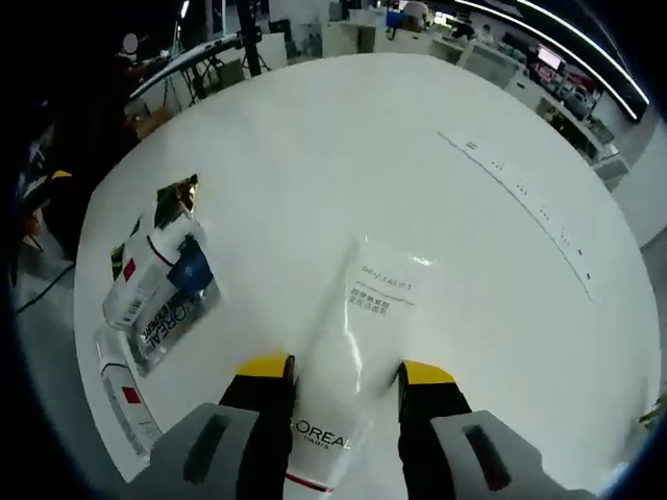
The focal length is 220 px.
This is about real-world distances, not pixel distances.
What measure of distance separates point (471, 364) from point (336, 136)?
0.816 feet

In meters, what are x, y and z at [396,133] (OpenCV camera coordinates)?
(0.058, -0.148, 0.224)

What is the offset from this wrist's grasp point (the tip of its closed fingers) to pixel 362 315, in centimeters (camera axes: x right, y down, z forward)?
(-0.2, -2.0, 1.0)

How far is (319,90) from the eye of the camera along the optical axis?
283 millimetres

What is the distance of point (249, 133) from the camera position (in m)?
0.23

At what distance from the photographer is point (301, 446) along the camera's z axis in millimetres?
88

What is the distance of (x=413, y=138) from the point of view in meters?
0.22

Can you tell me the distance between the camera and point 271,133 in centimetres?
22.2

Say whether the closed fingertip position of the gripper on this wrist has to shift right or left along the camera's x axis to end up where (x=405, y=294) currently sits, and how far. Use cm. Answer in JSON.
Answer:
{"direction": "right", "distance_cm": 2.8}

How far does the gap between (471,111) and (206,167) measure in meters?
0.42

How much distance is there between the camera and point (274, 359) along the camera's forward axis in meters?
0.10

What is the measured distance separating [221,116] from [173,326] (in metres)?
0.33

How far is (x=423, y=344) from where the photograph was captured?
0.13m

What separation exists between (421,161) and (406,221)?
0.273 feet

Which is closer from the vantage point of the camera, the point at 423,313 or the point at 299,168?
the point at 423,313

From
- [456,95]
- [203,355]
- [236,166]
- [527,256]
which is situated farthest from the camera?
[456,95]

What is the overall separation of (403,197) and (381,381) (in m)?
0.14

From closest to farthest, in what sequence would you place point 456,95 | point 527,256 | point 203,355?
point 203,355 → point 527,256 → point 456,95

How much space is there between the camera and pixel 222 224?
165mm

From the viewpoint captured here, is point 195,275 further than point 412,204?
No

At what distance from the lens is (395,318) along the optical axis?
5.37 inches

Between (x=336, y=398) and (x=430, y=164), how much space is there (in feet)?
0.73

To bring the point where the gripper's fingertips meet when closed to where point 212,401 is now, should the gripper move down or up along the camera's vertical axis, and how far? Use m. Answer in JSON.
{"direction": "down", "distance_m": 0.042}

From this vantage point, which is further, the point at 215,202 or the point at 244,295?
the point at 215,202

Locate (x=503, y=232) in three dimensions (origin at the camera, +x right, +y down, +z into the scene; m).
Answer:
(0.148, -0.025, 0.169)

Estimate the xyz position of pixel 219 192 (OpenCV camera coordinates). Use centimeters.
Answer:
(-12.5, -6.6, 18.2)

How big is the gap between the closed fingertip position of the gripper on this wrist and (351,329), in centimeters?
1.5
